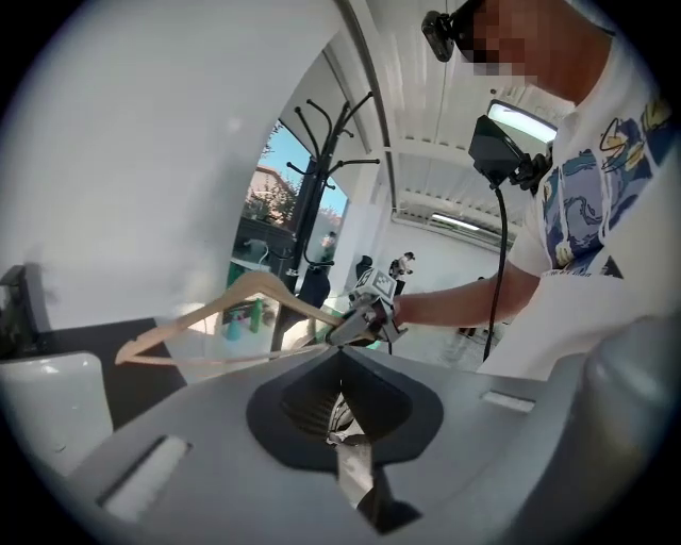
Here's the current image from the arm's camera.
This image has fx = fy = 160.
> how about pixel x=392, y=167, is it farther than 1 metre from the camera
yes
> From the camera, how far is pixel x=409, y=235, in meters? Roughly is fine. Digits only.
4.0
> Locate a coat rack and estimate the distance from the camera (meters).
x=317, y=202, 0.6 metres
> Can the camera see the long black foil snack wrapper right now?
no
